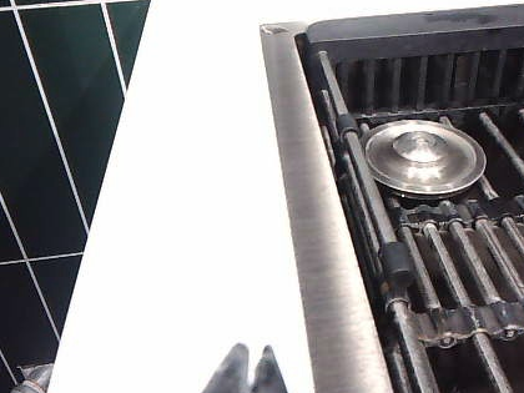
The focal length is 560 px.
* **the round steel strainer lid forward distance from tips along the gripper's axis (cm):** 25.3
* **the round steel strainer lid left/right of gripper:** right
